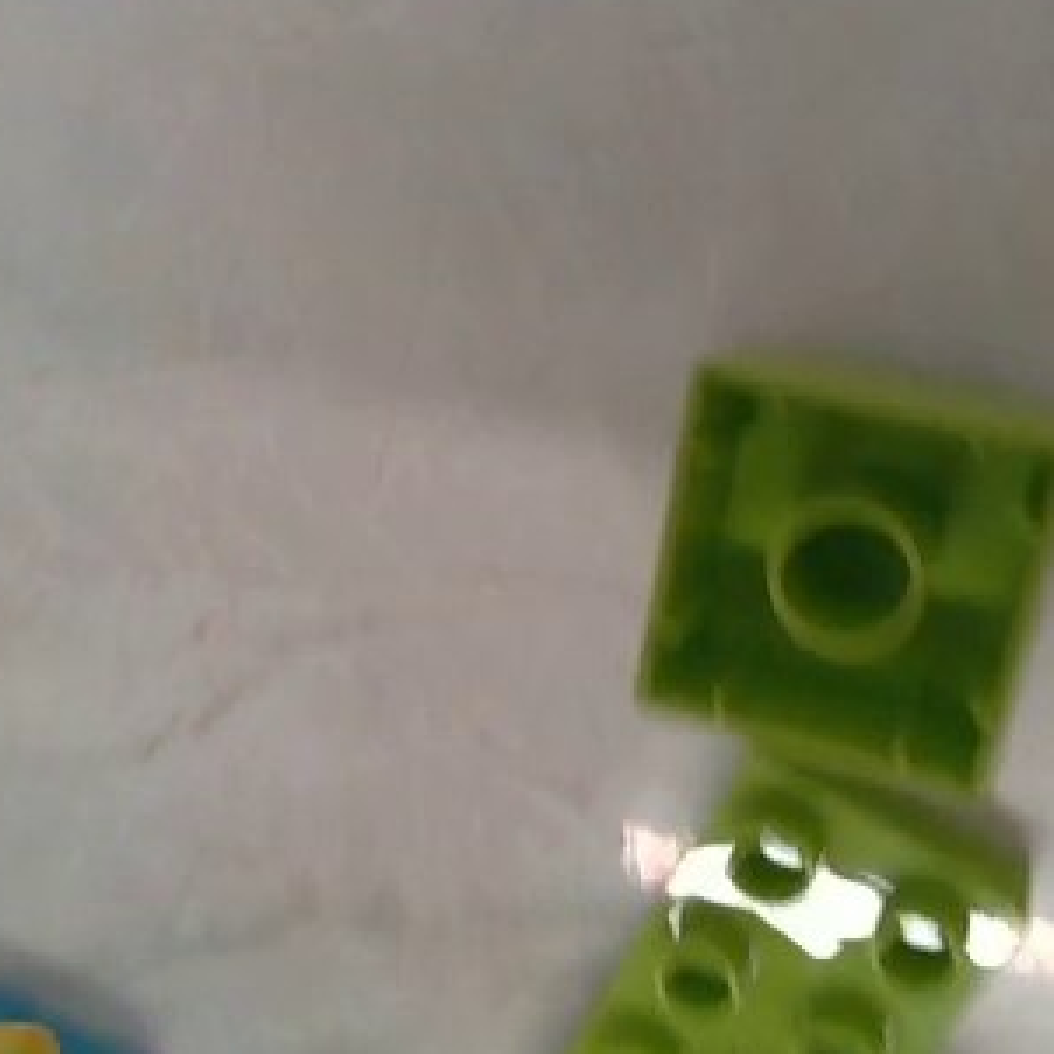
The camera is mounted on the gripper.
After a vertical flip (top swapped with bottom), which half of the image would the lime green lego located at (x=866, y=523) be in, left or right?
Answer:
right
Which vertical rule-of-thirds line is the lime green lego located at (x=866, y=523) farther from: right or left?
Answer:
left
